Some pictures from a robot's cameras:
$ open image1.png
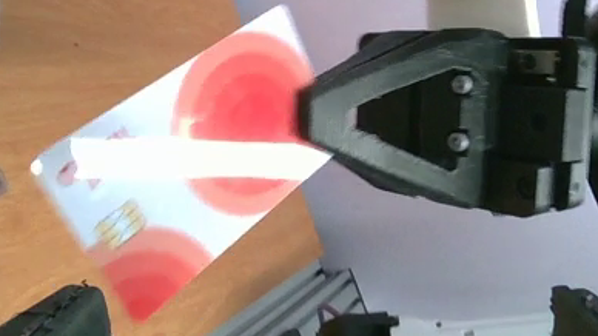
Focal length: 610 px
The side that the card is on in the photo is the left.
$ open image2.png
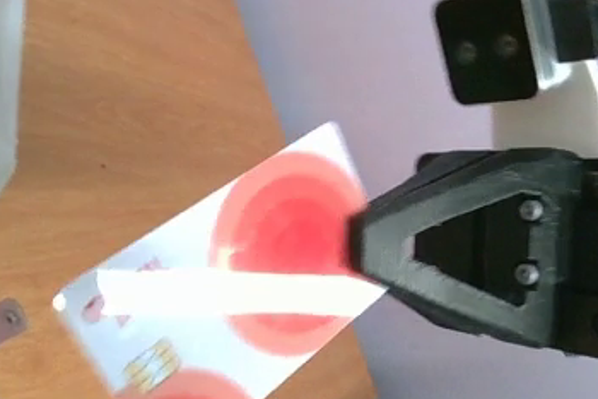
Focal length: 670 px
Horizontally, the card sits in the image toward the left.
